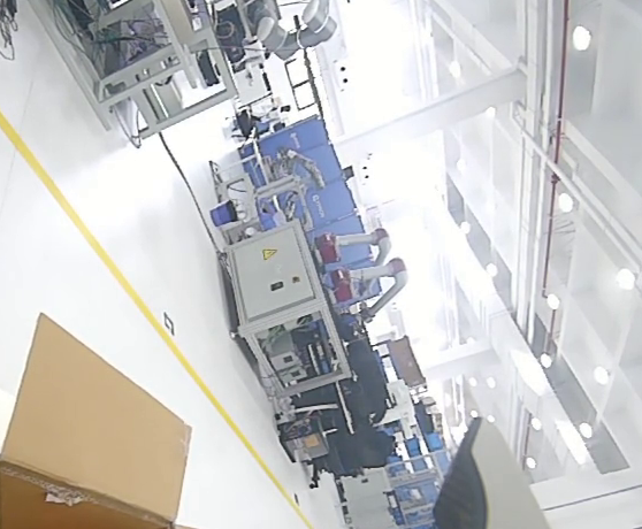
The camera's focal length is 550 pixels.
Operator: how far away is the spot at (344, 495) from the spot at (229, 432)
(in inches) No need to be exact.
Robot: 141
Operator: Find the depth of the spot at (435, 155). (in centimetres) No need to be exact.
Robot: 769
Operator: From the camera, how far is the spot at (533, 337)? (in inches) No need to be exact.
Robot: 293
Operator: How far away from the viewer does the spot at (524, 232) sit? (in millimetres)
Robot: 7224
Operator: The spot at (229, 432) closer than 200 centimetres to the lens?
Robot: No
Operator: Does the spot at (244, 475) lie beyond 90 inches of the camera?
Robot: Yes
